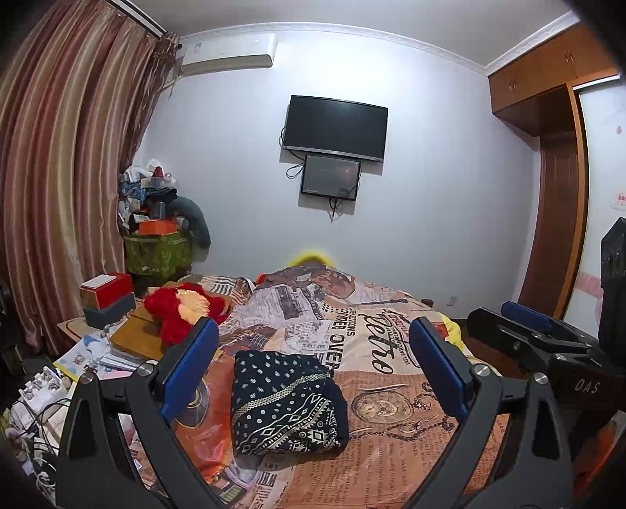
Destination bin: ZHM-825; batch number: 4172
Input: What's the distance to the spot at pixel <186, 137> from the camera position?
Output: 1.68 meters
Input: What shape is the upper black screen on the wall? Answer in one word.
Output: Rectangular
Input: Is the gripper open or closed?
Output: The gripper is open.
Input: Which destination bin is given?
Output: The destination bin is ZHM-825.
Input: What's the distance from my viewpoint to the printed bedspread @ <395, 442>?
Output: 0.27 meters
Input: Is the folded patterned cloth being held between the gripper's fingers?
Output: No, it's lying on the bed.
